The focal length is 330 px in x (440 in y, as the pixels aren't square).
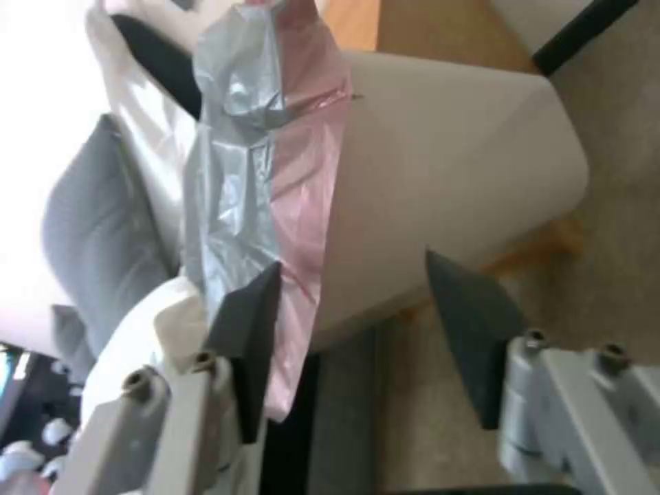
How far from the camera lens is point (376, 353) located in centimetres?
83.5

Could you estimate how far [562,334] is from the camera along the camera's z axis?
54.2cm

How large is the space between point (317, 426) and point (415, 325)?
0.305 metres

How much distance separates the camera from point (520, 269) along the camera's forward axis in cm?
63.7

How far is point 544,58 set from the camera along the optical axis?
681 millimetres

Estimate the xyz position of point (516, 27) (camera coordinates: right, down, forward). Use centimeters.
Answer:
(36.8, -33.1, 65.2)

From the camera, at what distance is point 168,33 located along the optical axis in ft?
2.502

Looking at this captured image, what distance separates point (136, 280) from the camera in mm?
679

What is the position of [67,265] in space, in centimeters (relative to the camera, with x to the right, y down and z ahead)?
(-58.7, 2.4, 73.7)

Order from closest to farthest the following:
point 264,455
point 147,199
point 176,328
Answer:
1. point 176,328
2. point 264,455
3. point 147,199

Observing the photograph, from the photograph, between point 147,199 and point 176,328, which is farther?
point 147,199

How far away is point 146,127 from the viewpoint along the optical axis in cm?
73.6

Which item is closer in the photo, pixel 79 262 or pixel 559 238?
pixel 559 238

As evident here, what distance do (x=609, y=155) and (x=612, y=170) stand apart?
0.071 feet

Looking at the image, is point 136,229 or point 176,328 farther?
point 136,229

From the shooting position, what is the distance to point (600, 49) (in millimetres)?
609

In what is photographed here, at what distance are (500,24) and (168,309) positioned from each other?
722mm

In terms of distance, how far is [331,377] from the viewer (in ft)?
2.379

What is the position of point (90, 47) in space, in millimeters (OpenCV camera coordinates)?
(-494, -315, 677)

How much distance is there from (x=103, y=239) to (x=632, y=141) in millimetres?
976

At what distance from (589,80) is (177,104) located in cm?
83.8

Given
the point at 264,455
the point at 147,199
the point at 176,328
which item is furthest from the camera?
the point at 147,199

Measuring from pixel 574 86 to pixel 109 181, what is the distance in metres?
0.948
